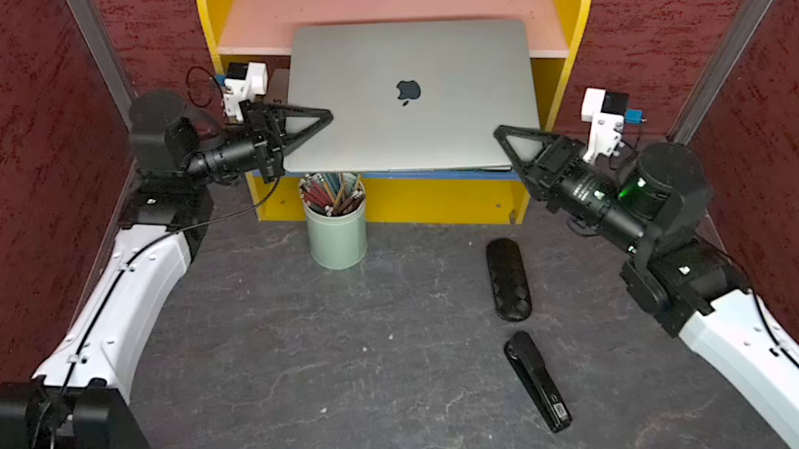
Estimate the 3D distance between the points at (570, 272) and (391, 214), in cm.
34.9
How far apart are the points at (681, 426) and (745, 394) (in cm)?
44.3
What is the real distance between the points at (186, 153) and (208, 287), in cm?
46.8
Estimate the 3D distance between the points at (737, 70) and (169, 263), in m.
1.080
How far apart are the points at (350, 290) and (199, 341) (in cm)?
26.5
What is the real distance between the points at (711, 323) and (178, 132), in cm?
53.5
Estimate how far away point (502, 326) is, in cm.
95.4
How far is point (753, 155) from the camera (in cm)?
103.1
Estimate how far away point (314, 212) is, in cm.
91.4
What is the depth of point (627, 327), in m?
0.953
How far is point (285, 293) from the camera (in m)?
0.994
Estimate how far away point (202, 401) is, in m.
0.870
